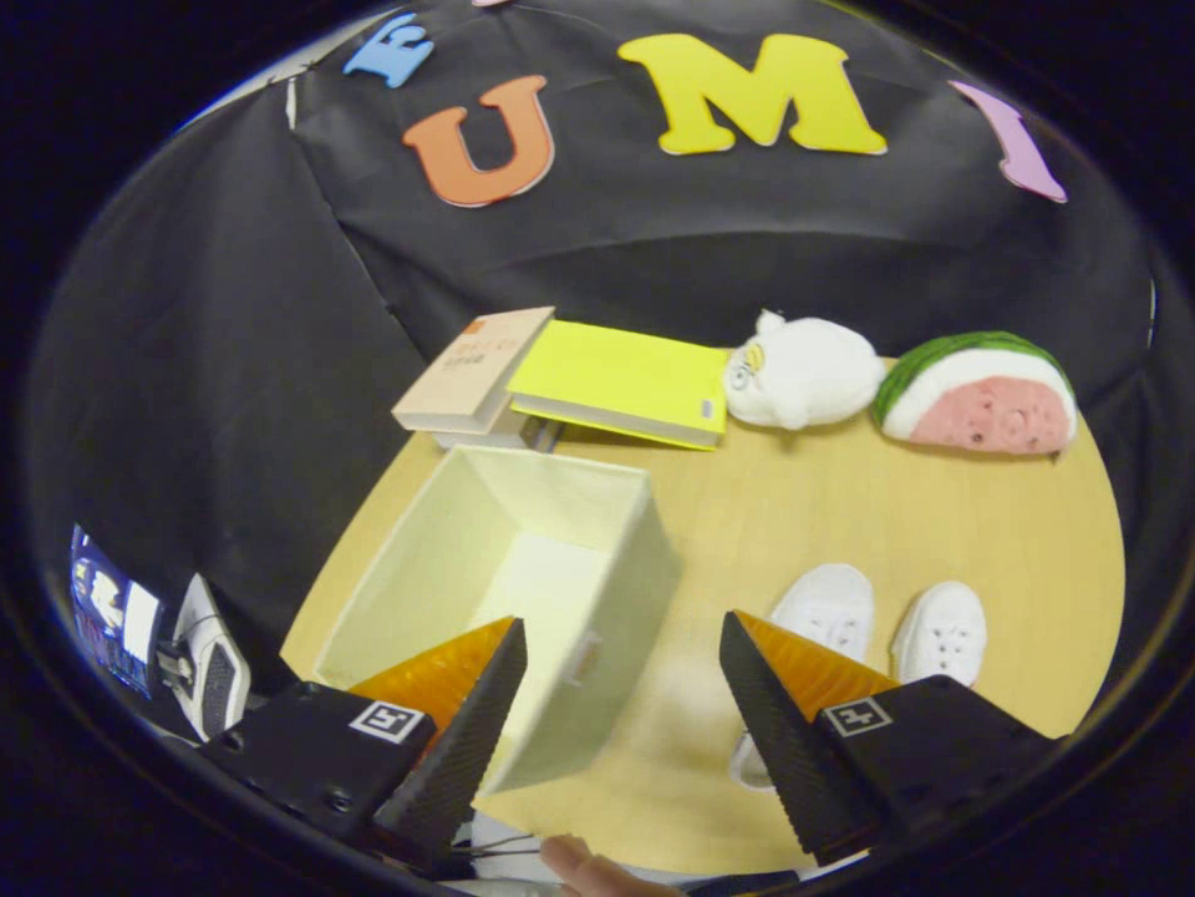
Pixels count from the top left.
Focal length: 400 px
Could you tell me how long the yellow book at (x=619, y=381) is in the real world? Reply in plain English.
The object referred to as the yellow book at (x=619, y=381) is roughly 246 mm long.
